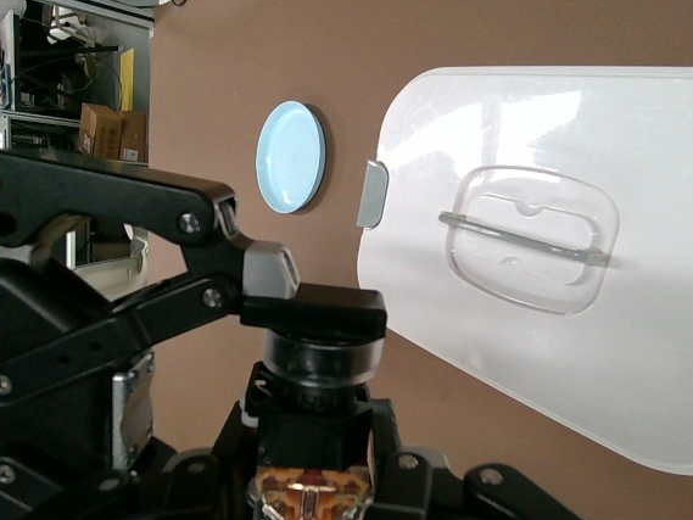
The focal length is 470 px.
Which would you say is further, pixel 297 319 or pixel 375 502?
pixel 297 319

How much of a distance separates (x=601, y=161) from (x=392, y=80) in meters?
0.374

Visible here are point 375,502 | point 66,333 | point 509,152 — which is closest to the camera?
point 375,502

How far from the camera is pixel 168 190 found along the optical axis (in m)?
0.112

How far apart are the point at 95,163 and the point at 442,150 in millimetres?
311

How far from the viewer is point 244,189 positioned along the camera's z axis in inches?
35.63

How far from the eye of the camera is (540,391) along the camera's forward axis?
1.107ft

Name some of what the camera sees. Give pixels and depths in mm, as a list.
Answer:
- orange switch (314, 501): 134 mm

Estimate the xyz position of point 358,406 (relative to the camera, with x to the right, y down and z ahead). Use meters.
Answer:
(0.004, 0.043, 0.138)

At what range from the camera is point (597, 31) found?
431 mm

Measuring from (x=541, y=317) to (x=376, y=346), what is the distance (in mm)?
240

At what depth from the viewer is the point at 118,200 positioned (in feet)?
0.368

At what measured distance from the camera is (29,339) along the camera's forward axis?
0.121m

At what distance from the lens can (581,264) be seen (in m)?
0.310

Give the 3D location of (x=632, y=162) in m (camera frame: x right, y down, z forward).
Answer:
(0.176, -0.060, 0.287)

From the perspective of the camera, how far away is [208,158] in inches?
39.77

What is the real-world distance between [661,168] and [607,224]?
0.143 feet

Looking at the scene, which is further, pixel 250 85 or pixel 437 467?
pixel 250 85
